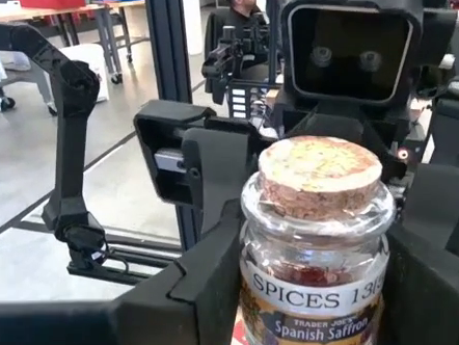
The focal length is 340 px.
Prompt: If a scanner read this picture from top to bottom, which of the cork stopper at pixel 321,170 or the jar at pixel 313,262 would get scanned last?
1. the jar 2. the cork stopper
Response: 1. the jar

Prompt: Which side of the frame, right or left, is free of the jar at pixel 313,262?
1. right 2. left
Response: 2. left

